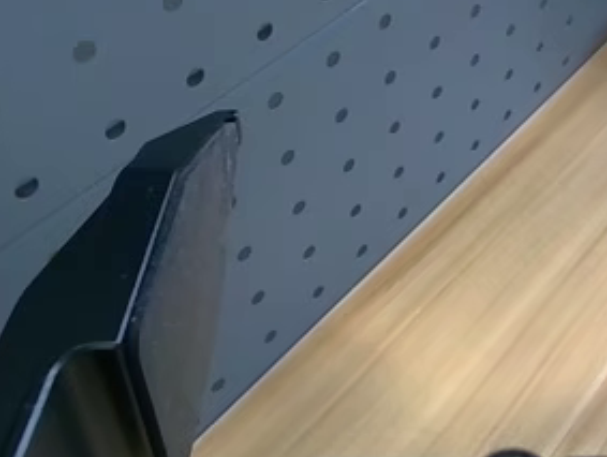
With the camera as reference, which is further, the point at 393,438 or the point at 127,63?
the point at 393,438

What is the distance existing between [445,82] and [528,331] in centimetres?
10.0

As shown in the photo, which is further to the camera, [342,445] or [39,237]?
[342,445]

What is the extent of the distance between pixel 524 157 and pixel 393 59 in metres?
0.12

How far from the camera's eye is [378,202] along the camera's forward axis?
1.058 feet

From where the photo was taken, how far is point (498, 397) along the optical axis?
30.5cm

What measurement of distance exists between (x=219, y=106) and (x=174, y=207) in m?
0.13

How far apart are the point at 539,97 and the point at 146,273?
1.072 ft

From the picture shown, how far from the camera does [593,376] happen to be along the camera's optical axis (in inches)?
12.00

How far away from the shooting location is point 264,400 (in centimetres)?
31.5

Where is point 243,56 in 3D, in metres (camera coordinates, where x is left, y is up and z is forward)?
(0.016, 0.047, 0.230)

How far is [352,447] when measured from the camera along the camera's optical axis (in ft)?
0.99

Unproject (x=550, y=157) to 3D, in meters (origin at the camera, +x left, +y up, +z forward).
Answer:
(-0.112, 0.032, 0.373)

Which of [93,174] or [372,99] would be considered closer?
[93,174]

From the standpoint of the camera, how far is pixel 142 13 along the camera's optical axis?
0.20 m

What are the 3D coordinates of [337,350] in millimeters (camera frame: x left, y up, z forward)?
(-13, -45, 324)

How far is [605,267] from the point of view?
1.089 feet

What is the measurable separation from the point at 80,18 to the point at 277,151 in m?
0.09

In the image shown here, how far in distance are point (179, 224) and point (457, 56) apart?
0.23 m

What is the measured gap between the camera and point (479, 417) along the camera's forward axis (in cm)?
30.2

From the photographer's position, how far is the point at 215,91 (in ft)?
0.75
